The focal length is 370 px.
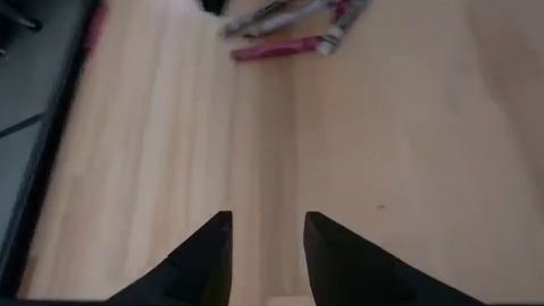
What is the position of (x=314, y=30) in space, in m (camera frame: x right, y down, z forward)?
(0.031, -0.092, 0.283)

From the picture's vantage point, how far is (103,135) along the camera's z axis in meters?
0.351

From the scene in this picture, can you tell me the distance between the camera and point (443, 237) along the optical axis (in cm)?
18.0

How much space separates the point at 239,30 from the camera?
1.062ft

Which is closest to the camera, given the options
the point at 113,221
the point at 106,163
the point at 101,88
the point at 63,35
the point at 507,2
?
the point at 507,2

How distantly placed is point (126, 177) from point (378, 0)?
239mm

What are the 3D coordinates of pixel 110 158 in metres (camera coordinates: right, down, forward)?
(-0.149, 0.005, 0.328)

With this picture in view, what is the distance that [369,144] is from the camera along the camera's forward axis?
0.719 ft

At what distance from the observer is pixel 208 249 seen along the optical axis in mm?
76

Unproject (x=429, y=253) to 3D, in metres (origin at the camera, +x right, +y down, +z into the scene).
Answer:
(0.074, 0.048, 0.179)

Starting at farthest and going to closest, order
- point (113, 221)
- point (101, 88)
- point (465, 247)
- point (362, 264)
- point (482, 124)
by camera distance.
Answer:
point (101, 88) > point (113, 221) > point (482, 124) > point (465, 247) > point (362, 264)

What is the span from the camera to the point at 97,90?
1.305 ft

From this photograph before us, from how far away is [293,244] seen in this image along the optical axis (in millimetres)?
211

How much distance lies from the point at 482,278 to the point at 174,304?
15.7 cm

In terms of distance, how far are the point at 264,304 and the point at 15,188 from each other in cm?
231.0

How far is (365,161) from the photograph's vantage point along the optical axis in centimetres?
21.6

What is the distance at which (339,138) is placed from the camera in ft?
0.756

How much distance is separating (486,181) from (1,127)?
9.883ft

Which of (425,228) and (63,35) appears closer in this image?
(425,228)

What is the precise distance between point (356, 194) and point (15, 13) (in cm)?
362.7

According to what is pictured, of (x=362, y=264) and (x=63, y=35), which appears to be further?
(x=63, y=35)

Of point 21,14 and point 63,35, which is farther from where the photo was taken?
point 21,14

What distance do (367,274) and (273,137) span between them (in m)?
0.189
